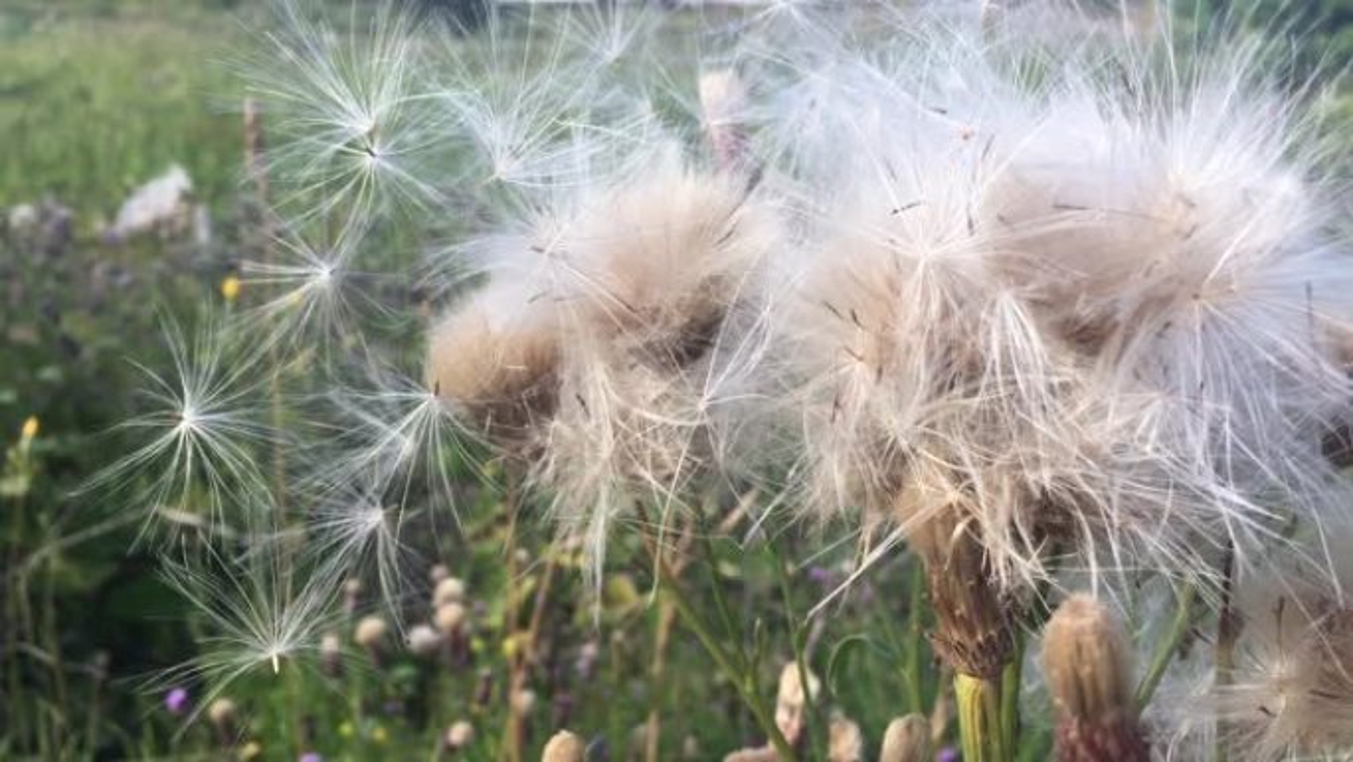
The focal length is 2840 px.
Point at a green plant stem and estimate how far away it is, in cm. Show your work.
Position in the image: (728, 667)
Opposite edges: (661, 565), (796, 759)
Size in pixels = √((796 - 661)² + (759 - 565)²) = 236 px
Physical size ≈ 2.5 cm
Distance from the camera = focal length · physical size / size in pixels = 2840 · 2.5 / 236 = 30.1 cm
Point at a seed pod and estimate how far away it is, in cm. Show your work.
Position in the image: (962, 594)
Opposite edges: (910, 489), (992, 677)
Size in pixels = √((992 - 910)² + (677 - 489)²) = 205 px
Physical size ≈ 2.0 cm
Distance from the camera = focal length · physical size / size in pixels = 2840 · 2.0 / 205 = 27.7 cm
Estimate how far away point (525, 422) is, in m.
0.29
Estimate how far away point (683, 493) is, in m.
0.29
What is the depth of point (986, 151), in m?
0.28
